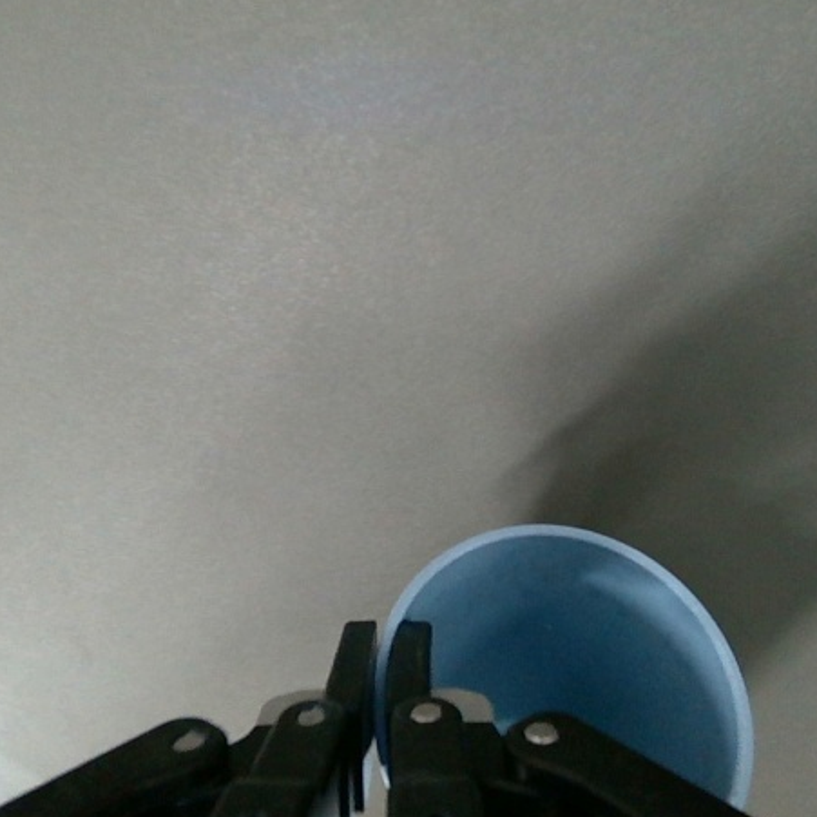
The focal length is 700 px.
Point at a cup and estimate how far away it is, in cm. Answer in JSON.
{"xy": [591, 667], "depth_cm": 19.8}
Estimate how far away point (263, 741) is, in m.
0.12
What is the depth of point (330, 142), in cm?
16.0
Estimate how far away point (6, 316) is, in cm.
21.3
